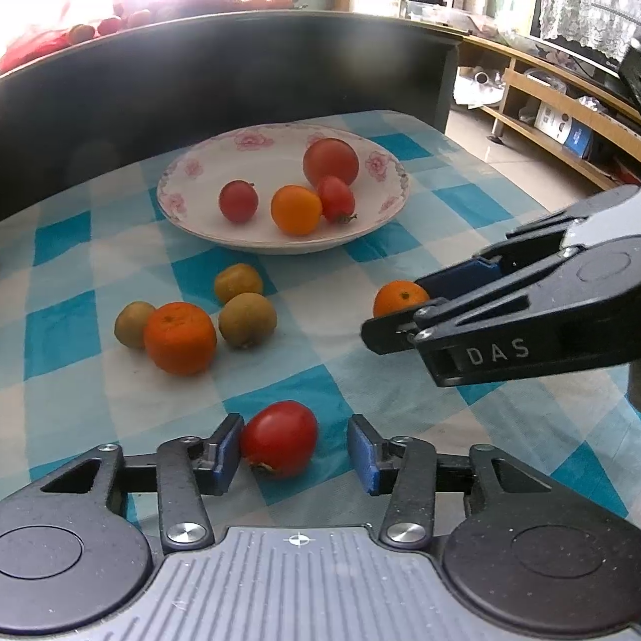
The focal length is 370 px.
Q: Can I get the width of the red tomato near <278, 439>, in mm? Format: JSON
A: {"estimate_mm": 28}
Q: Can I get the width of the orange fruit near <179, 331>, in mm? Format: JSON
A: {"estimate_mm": 36}
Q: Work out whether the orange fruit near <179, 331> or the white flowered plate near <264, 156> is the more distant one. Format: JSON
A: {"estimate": "white flowered plate"}
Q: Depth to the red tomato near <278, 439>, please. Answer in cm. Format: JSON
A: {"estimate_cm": 13.6}
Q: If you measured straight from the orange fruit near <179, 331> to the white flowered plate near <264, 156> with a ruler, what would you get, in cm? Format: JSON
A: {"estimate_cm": 20.9}
